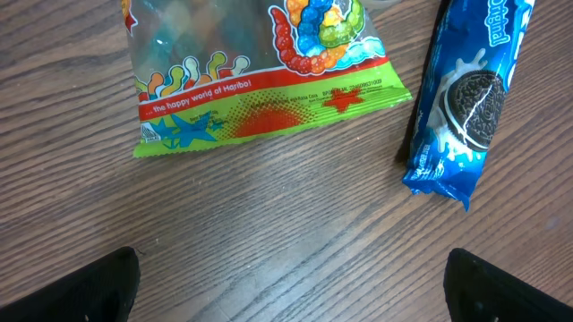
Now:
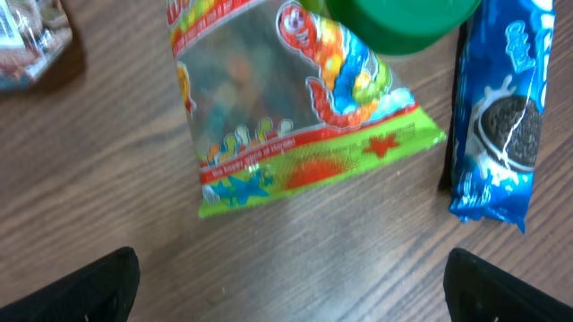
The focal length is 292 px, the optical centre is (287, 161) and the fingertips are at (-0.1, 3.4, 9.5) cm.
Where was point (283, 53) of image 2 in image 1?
out of view
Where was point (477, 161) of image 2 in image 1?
[437, 134]
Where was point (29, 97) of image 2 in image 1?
out of view
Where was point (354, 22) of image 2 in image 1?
out of view
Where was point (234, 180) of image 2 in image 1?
[178, 119]
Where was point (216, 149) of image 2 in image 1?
[159, 81]
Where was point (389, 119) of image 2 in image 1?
[356, 70]
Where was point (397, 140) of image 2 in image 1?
[361, 97]
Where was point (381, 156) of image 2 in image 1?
[342, 111]
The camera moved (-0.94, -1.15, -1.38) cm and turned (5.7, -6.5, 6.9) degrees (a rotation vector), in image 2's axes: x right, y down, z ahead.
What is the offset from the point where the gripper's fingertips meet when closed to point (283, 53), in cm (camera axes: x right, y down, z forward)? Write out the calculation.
Match in image 1: out of view, so can't triangulate
Depth by eye ≈ 13.3 cm
Right of the camera = (x − centre x) × depth ÷ focal length = (283 − 287) × 13.3 ÷ 292 = -0.2 cm
Down from the camera = (y − centre y) × depth ÷ focal length = (53 − 161) × 13.3 ÷ 292 = -4.9 cm
From the fingertips = (right, down, depth) − fingertips = (-0.2, -4.9, 13.3) − (-0.1, 3.4, 9.5) = (-0.1, -8.3, 3.8) cm
Between the fingers? no
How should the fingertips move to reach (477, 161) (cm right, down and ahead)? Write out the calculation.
Match in image 1: (437, 134)
Lens distortion: small
Without the rotation = (437, 134) rotated by (-5.7, 6.5, -6.9) degrees = (477, 141)
Parallax in y = 141 − 161 = -20 px
Pixels from centre = 141 − 161 = -20 px
Depth = (focal length × move down − pixels from centre × move ahead) ÷ parallax = (292 × (-1.15) − (-20) × (-1.38)) ÷ (-20) = (-335.8 − 27.6) ÷ (-20) = -363.4 ÷ (-20) = 18.2 cm
Right of the camera ≈ 12.0 cm
Down from the camera ≈ 0.0 cm
From the fingertips = (right, down, depth) − fingertips = (12.0, 0.0, 18.2) − (-0.1, 3.4, 9.5) = (12.1, -3.4, 8.7) cm
Between the fingers? no
